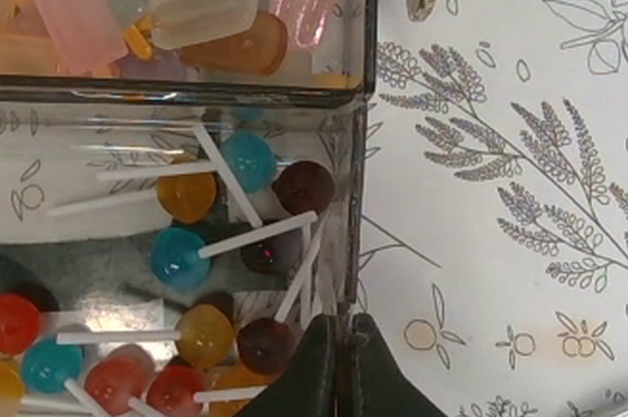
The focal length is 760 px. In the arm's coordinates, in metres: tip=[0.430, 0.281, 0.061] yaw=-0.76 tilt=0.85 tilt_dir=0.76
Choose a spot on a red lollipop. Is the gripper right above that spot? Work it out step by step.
Red lollipop: at (8, 318)
Spot straight below the gripper: (339, 312)
Gap right in the picture: about -0.079 m
Gap up in the picture: about -0.001 m
Picture right, in the arm's axes = (cos(yaw), sin(yaw)) = (cos(-0.76), sin(-0.76)) = (0.725, -0.689)
Picture up, in the arm's axes = (-sin(yaw), cos(yaw)) = (0.689, 0.725)
Move = gap right * picture right + gap up * picture up = -0.079 * (0.725, -0.689) + (-0.001) * (0.689, 0.725) = (-0.058, 0.054) m
New position = tip + move = (0.430, 0.281) + (-0.058, 0.054) = (0.372, 0.335) m
Length of the move = sqrt((-0.058)^2 + 0.054^2) = 0.079 m
Lined up (within 0.02 m)? 0.079 >= 0.02, so no
